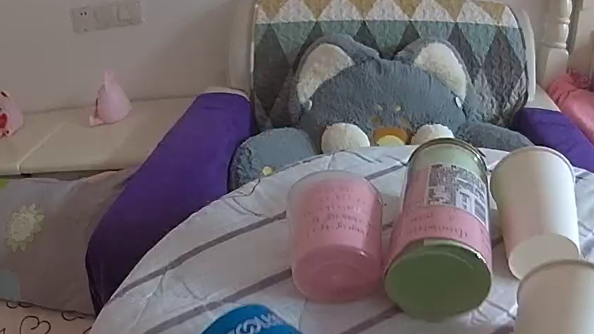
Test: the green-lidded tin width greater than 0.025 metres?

Yep.

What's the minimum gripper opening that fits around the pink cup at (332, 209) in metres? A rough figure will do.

0.06

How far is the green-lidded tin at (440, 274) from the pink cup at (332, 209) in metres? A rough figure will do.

0.08

